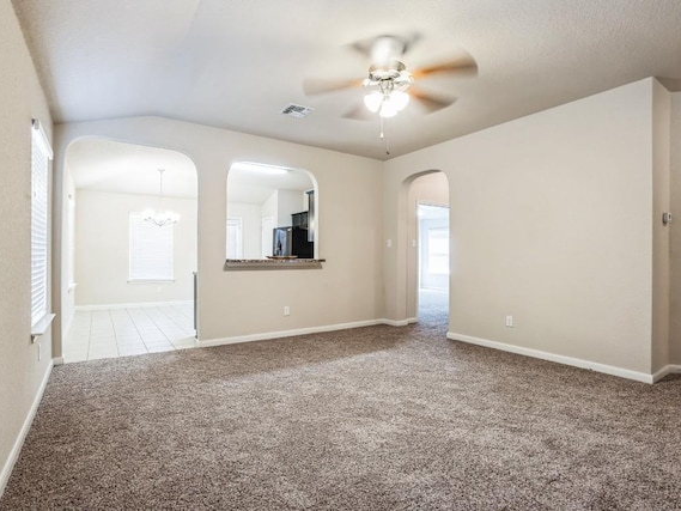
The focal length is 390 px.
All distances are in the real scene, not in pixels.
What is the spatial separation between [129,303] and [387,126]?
6.63 m

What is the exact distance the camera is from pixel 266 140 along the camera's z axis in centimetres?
481

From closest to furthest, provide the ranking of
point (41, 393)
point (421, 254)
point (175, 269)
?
point (41, 393) → point (175, 269) → point (421, 254)

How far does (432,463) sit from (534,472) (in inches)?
18.8

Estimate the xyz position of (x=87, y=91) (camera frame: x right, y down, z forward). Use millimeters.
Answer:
(-2032, -1318, 3103)

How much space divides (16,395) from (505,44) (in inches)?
144

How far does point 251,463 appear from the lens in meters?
1.93

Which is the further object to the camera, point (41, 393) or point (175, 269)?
point (175, 269)

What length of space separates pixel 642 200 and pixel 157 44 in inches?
153

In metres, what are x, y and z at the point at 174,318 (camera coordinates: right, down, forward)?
(-2.81, 1.07, 6.53)

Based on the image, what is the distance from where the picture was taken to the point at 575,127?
12.0ft

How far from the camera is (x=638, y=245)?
3.26 metres

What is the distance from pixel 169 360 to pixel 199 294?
31.3 inches

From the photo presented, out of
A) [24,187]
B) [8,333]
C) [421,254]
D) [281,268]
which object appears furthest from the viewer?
[421,254]

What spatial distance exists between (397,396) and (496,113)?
294cm

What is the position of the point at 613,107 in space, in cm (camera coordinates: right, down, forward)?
(237, -129, 339)

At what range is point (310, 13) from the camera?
7.54 ft

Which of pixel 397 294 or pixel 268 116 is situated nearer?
pixel 268 116

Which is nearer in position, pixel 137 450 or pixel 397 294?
pixel 137 450

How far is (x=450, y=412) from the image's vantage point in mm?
2588

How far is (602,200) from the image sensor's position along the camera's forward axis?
3.49 m

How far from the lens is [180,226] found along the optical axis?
869cm

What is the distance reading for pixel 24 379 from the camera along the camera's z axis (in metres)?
2.27
